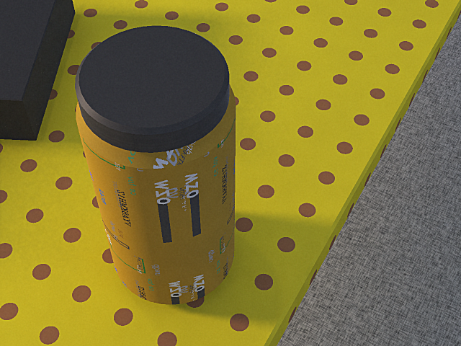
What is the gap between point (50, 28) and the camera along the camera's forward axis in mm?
475

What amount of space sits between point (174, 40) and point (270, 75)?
0.668 feet

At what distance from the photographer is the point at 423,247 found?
1262 mm

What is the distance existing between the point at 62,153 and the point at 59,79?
7.0cm

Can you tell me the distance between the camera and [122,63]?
289 mm

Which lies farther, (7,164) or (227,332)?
(7,164)

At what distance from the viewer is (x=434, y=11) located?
0.538 metres

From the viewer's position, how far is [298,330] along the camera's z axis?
1.161 meters

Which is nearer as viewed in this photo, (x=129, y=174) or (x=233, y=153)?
(x=129, y=174)

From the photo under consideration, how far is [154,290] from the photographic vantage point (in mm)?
364

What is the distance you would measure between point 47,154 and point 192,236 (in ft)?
0.540

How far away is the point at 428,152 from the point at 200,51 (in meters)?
1.185

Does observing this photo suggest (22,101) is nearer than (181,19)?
Yes

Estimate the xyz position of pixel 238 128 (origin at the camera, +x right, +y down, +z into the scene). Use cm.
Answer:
(0.5, -3.0, 46.2)

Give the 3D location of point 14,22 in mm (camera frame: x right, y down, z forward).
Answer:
(-149, -103, 469)

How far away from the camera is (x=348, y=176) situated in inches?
17.21

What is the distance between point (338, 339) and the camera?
3.774 feet
